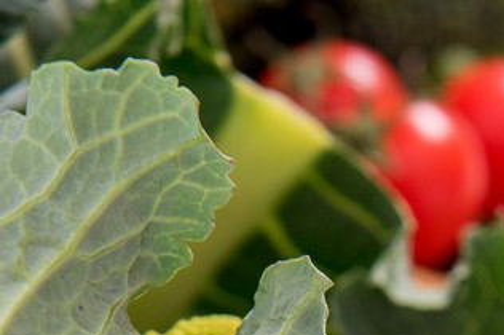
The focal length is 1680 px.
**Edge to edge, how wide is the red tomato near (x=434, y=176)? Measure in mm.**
About 27 mm across.

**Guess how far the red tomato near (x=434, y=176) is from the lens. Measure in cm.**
It's roughly 45.9 cm from the lens.

